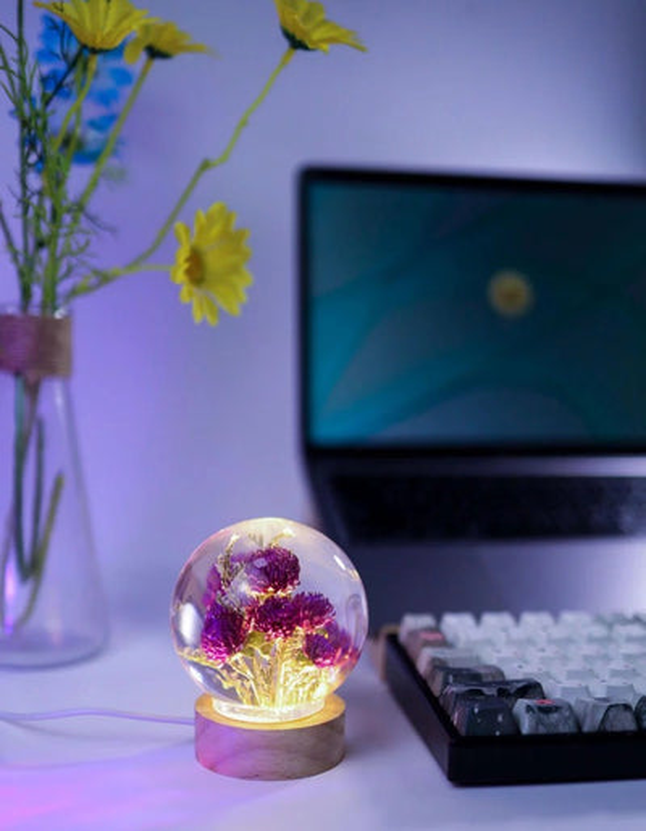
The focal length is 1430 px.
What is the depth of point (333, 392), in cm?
86.5
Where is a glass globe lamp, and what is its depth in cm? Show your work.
Location: (268, 620)
Endpoints: (265, 723), (273, 518)
Span in pixels = √((273 - 265)² + (723 - 518)²) = 205 px
Actual span ≈ 8.3 cm
Depth = focal length × actual span / span in pixels = 1430 × 8.3 / 205 = 57.9 cm
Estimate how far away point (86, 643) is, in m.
0.716
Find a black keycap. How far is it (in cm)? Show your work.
Location: (462, 676)
Endpoints: (428, 680), (501, 672)
Span in pixels = √((501 - 428)² + (680 - 672)²) = 73 px
Actual span ≈ 3.0 cm
Depth = focal length × actual span / span in pixels = 1430 × 3.0 / 73 = 58.8 cm
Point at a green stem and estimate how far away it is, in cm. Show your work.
Location: (189, 186)
Endpoints: (73, 296), (293, 50)
Span in pixels = √((293 - 73)² + (296 - 50)²) = 330 px
Actual span ≈ 17.1 cm
Depth = focal length × actual span / span in pixels = 1430 × 17.1 / 330 = 74.1 cm
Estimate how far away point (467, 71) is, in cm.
88.7
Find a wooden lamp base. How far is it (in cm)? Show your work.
Location: (270, 743)
Endpoints: (196, 744), (343, 741)
Span in pixels = √((343 - 196)² + (744 - 741)²) = 147 px
Actual span ≈ 5.7 cm
Depth = focal length × actual span / span in pixels = 1430 × 5.7 / 147 = 55.4 cm
